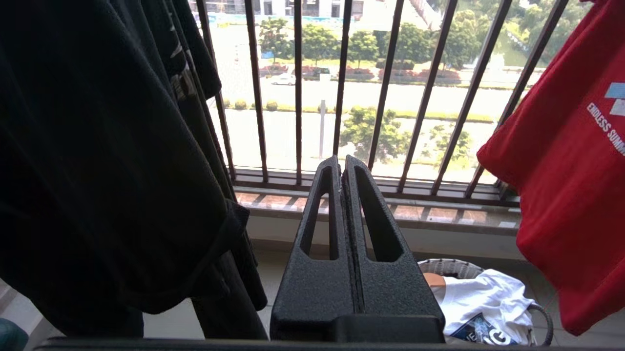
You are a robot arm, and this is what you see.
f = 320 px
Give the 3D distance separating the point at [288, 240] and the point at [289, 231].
Approximately 6.1 centimeters.
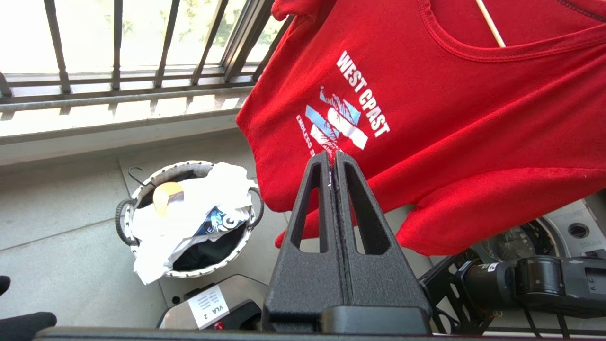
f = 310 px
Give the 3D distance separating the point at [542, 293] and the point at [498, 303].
Approximately 8.8 centimeters.
